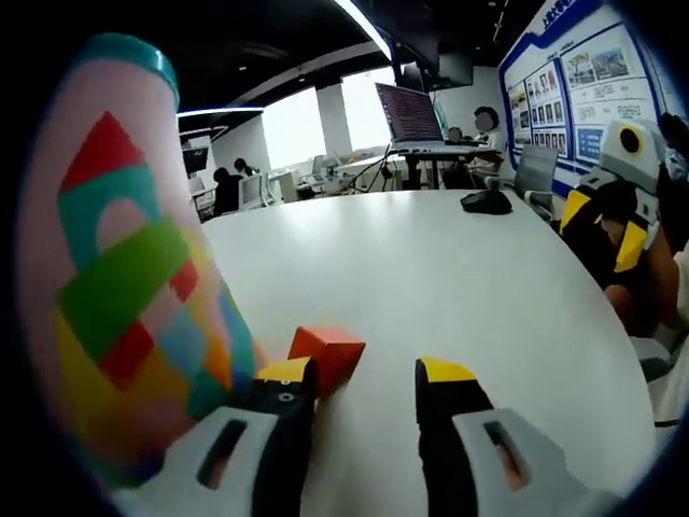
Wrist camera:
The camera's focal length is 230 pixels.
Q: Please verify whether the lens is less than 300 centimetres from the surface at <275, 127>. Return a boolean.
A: False
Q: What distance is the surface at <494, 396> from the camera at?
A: Approx. 9.8 centimetres
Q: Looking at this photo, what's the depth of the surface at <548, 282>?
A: Approx. 16.7 centimetres
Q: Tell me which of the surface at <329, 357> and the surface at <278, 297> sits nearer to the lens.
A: The surface at <329, 357>
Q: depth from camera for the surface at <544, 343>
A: Approx. 11.6 centimetres
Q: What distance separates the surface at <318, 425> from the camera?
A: Approx. 10.5 centimetres
